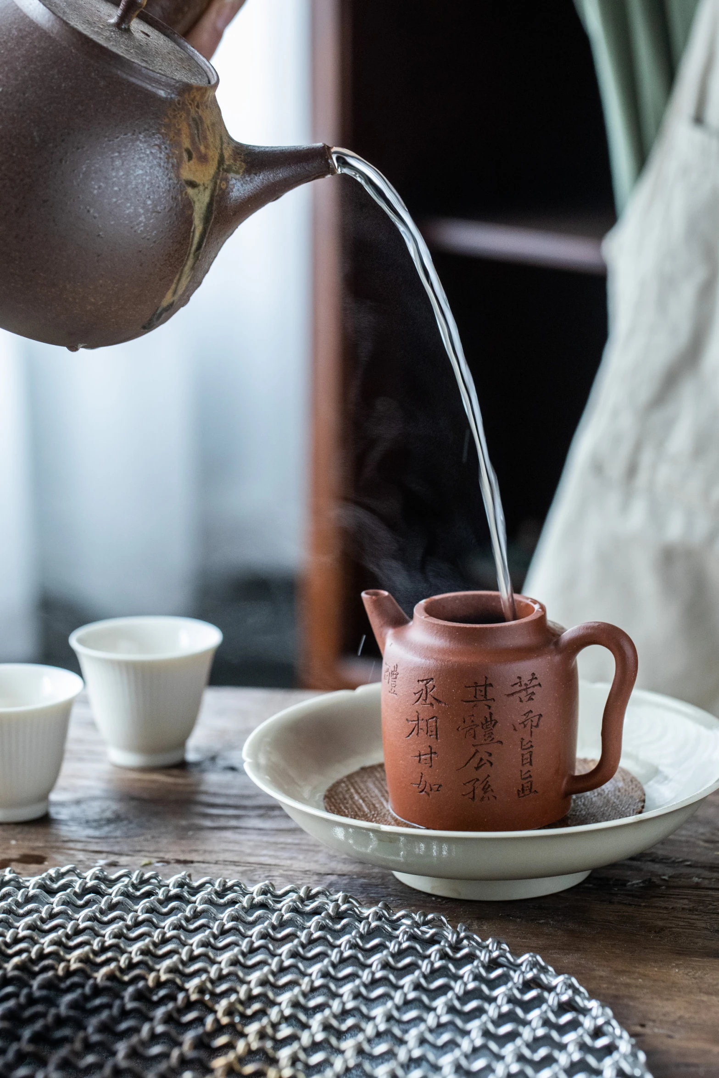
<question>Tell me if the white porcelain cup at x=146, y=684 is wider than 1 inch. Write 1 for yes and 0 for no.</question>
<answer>1</answer>
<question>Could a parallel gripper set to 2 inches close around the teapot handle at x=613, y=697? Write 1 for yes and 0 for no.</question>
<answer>1</answer>
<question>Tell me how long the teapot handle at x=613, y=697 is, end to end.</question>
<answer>2.2 inches</answer>
